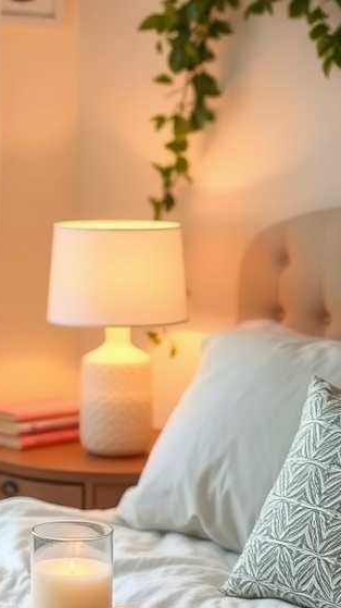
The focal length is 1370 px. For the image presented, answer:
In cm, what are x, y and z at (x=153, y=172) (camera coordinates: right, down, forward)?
(-4, -33, 351)

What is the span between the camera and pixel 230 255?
3.28 metres

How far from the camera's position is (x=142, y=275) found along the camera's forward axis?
3062mm

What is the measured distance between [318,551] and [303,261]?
101 cm

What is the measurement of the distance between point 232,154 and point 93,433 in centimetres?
73

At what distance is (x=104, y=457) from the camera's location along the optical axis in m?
3.16

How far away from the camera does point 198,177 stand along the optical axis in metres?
3.36

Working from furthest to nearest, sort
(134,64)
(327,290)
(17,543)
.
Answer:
(134,64), (327,290), (17,543)

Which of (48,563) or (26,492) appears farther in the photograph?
(26,492)

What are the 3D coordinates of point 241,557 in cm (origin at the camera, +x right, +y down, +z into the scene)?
(12, 41, 220)

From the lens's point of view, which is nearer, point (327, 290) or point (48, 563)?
point (48, 563)

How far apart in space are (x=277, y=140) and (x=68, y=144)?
2.53 ft

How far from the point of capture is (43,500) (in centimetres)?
312

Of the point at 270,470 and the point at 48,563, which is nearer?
the point at 48,563

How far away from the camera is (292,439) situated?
2.39 m

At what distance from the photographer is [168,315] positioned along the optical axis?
311 centimetres

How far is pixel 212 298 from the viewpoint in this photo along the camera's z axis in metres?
3.33

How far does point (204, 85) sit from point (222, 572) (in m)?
1.35

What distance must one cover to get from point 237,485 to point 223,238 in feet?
3.28

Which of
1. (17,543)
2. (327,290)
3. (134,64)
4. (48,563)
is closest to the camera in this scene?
(48,563)

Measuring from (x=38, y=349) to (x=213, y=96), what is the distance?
89 centimetres

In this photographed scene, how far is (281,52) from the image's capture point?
10.2 ft

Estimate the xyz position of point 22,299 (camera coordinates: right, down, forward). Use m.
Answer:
(-0.40, -0.01, 3.66)
